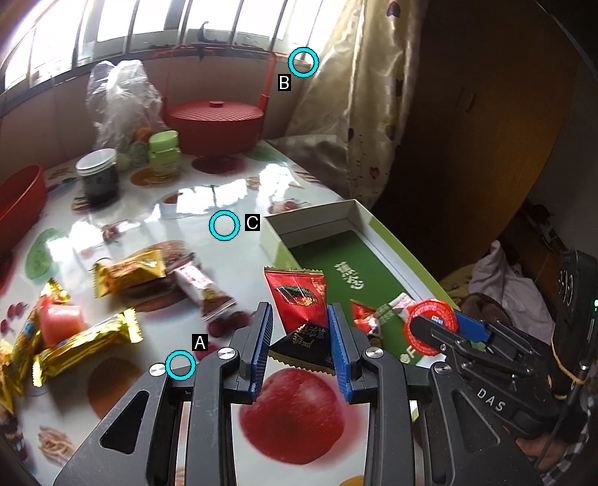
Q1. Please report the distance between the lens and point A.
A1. I'd estimate 151 mm.

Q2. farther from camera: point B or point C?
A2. point B

